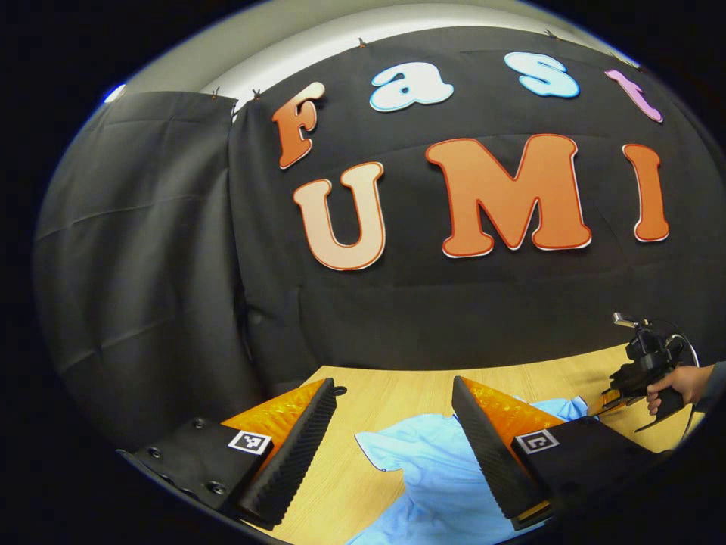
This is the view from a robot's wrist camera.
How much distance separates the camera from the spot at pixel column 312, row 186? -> Somewhere near 71.0 cm.
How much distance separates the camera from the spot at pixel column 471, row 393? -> Somewhere near 11.7 cm.
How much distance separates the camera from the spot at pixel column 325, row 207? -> Somewhere near 69.8 cm.
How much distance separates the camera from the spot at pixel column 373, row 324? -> Somewhere near 71.9 cm.
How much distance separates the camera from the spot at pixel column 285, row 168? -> Somewhere near 78.9 cm.
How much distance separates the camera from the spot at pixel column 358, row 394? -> Somewhere near 64.8 cm.
